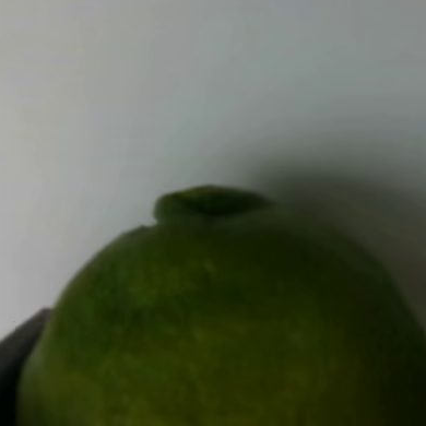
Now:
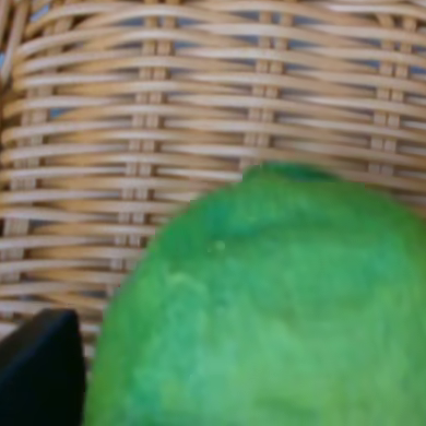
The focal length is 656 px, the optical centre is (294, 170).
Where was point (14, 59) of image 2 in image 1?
out of view
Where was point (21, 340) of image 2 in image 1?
on the gripper
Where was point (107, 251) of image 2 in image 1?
out of view
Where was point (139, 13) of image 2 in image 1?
out of view
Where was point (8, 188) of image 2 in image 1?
out of view
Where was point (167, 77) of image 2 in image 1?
out of view
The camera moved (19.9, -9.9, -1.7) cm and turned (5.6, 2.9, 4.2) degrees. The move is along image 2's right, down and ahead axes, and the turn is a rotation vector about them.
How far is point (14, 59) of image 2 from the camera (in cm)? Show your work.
In image 1: out of view, so can't triangulate
Estimated depth ≈ 17.4 cm
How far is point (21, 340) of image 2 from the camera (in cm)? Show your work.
In image 1: it moves with the camera, so can't triangulate
Estimated depth ≈ 10.3 cm
